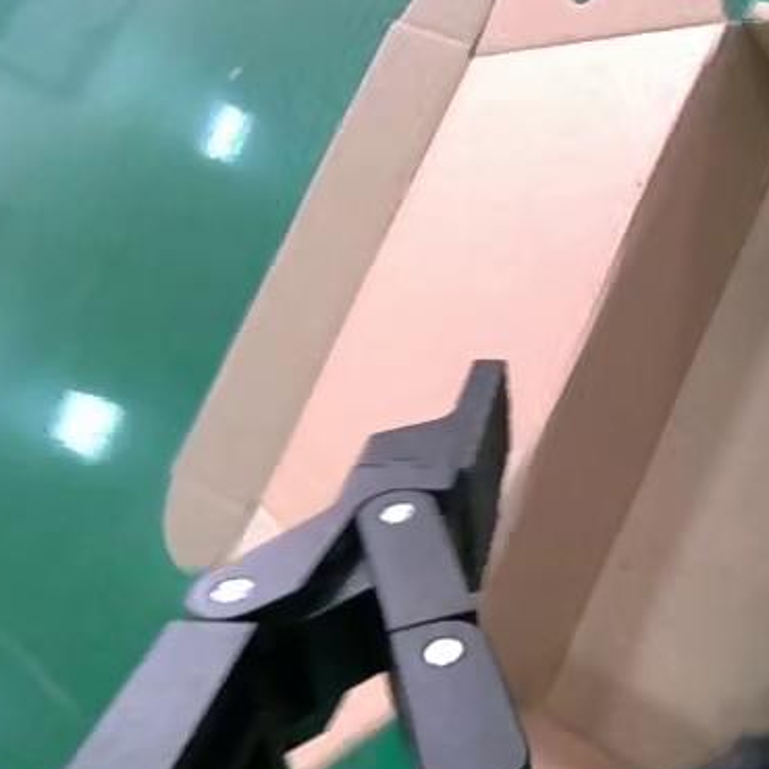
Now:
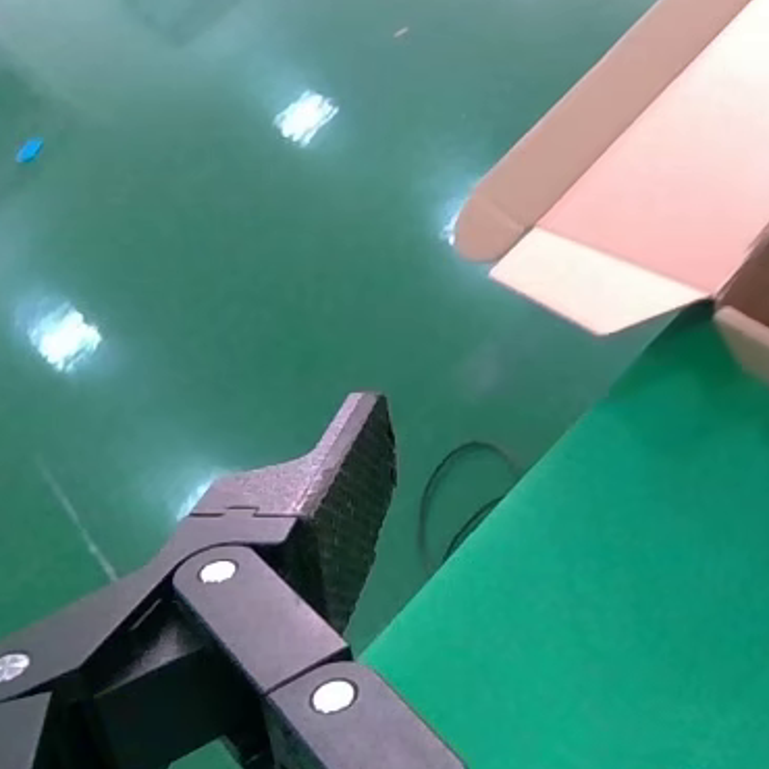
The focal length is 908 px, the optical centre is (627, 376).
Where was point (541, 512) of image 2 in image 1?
out of view
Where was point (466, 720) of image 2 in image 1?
out of view
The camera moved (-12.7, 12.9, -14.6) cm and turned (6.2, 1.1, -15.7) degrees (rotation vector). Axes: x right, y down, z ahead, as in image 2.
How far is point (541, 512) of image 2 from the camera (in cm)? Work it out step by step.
Same point in image 1: out of view, so can't triangulate
Estimated depth ≈ 43.0 cm
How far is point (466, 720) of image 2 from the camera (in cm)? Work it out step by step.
Same point in image 1: out of view, so can't triangulate
Estimated depth ≈ 39.4 cm
